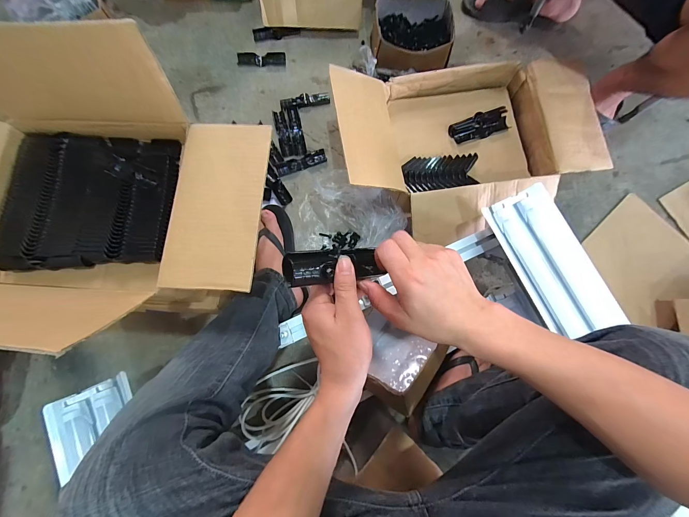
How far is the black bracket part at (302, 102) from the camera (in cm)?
77.4
